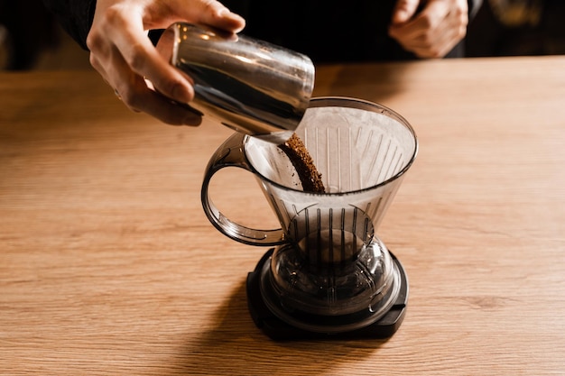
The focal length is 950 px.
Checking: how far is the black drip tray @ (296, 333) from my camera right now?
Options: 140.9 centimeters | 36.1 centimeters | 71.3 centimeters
71.3 centimeters
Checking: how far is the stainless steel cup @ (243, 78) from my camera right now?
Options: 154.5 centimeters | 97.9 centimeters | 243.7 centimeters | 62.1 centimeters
62.1 centimeters
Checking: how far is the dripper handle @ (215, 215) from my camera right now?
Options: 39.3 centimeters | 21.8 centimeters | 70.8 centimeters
70.8 centimeters
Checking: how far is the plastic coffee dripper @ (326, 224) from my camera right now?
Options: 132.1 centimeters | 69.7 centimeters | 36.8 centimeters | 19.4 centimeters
69.7 centimeters
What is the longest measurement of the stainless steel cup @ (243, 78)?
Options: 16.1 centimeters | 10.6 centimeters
10.6 centimeters
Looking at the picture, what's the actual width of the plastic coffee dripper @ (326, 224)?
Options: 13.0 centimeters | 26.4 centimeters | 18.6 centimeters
13.0 centimeters
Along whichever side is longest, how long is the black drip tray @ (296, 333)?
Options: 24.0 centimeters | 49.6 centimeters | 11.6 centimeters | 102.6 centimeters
11.6 centimeters
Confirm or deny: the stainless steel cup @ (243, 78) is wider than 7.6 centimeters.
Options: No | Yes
No
